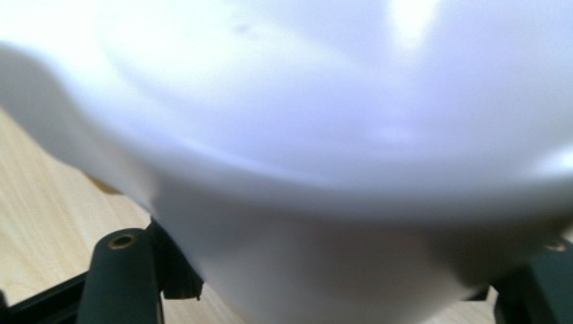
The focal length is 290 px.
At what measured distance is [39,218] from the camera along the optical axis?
0.11m

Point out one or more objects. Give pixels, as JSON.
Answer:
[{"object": "white lid", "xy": [304, 135]}]

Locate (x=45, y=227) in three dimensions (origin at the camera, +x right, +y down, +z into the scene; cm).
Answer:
(-9.1, 2.5, 11.0)

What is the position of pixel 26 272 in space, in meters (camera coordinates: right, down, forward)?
(-0.078, 0.033, 0.087)

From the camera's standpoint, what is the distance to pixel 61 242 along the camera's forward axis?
10.6cm

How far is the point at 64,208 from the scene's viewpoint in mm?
115

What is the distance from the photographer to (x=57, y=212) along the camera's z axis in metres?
0.11

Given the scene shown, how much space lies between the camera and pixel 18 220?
0.11m

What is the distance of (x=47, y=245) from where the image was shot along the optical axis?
106 mm

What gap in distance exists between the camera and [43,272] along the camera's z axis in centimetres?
8.5

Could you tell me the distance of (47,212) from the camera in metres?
0.11
